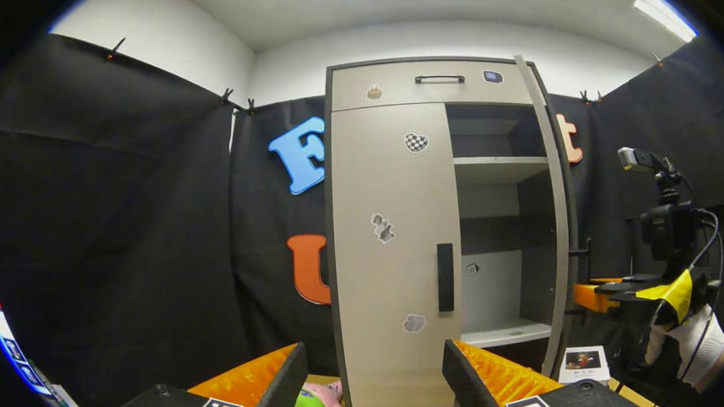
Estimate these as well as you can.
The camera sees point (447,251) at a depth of 18.3 in.
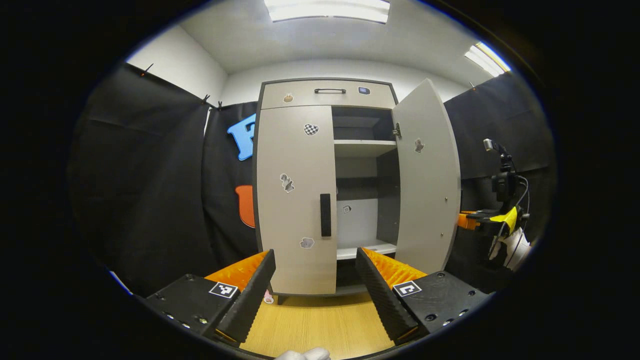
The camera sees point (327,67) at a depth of 48.8 in.
